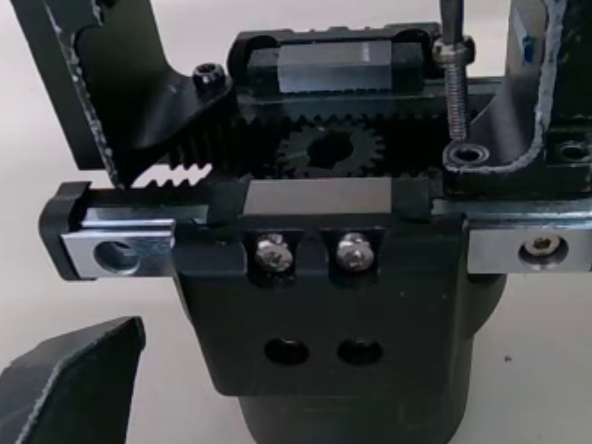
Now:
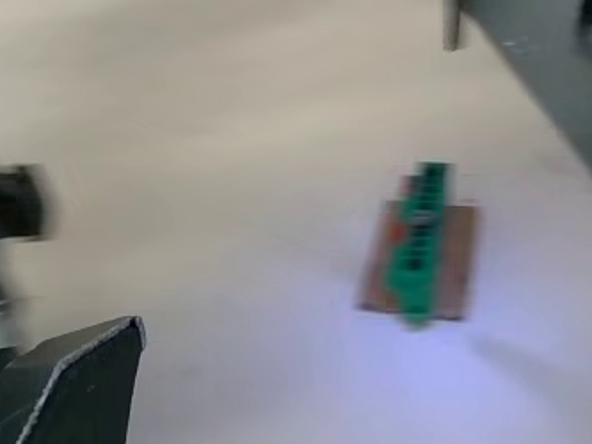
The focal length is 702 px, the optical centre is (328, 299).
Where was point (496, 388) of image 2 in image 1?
out of view
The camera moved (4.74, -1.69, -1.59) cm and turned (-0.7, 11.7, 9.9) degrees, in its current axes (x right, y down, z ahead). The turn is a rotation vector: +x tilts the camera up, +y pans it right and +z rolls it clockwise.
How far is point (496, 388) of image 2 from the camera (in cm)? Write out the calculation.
Match in image 1: out of view, so can't triangulate
Estimated depth ≈ 16.1 cm
